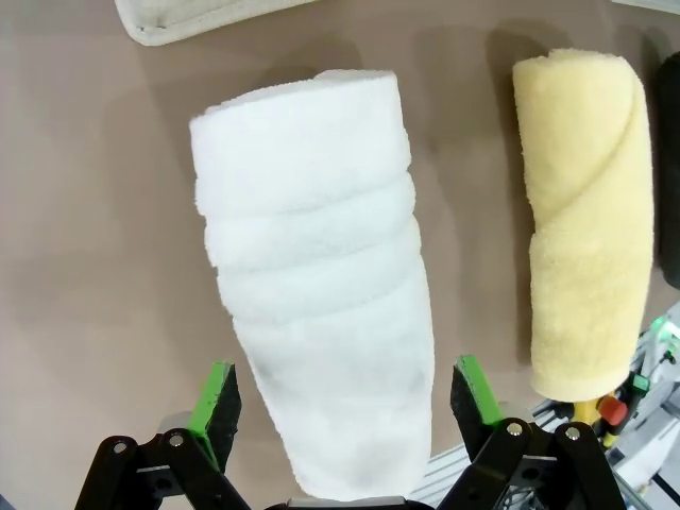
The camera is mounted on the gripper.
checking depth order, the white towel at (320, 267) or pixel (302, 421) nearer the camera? white towel at (320, 267)
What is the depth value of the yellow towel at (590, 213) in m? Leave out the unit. 0.167
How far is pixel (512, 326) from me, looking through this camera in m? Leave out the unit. 0.252
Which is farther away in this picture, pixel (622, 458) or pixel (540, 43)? pixel (622, 458)
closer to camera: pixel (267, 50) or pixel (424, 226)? pixel (267, 50)
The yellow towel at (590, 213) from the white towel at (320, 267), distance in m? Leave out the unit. 0.142
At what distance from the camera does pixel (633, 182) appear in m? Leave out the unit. 0.154
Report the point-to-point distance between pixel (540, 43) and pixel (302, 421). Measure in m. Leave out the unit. 0.254
